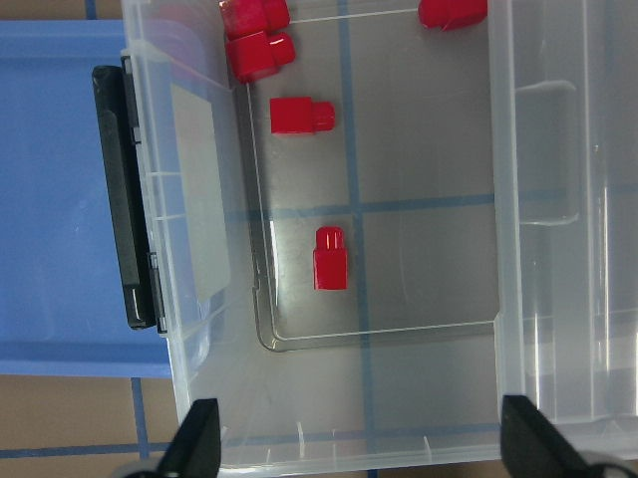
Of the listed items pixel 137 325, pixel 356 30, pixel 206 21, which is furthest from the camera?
pixel 356 30

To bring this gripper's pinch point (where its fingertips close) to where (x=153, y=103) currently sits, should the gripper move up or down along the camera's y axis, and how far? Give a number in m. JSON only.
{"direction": "up", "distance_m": 0.141}

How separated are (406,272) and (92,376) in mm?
343

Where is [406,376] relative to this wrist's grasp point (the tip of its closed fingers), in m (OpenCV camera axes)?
(0.074, 0.082, 0.313)

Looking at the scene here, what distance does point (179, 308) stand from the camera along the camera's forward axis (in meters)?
0.30

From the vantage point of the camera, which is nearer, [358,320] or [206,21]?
[206,21]

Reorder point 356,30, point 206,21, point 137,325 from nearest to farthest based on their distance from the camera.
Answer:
point 137,325 < point 206,21 < point 356,30

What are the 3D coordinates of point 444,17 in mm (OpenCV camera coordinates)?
(108, -198, 408)

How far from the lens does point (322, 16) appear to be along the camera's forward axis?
432 millimetres

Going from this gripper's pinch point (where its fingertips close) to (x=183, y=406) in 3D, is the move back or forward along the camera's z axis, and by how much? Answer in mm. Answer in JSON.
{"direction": "forward", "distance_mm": 149}

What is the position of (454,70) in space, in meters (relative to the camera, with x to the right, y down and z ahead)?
(0.125, -0.161, 0.437)

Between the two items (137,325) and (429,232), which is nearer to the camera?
(137,325)

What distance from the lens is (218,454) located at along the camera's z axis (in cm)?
14.5

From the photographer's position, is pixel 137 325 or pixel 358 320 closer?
pixel 137 325

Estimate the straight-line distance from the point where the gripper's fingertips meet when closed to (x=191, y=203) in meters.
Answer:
0.21

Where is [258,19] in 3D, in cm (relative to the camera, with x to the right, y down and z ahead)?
(-5.4, -19.1, 39.9)

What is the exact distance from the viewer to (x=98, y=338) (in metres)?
0.48

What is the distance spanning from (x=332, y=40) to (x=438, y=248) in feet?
0.73

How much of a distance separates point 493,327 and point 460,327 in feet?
0.11

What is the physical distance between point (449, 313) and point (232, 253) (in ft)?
0.73

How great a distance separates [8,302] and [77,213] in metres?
0.12

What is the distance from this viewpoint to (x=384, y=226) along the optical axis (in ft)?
1.50

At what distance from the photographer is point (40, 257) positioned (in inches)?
18.43

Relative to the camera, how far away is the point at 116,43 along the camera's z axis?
430 millimetres

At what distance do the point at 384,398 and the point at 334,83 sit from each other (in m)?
0.32

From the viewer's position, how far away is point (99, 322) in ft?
1.56

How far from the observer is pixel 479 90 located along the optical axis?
1.440ft
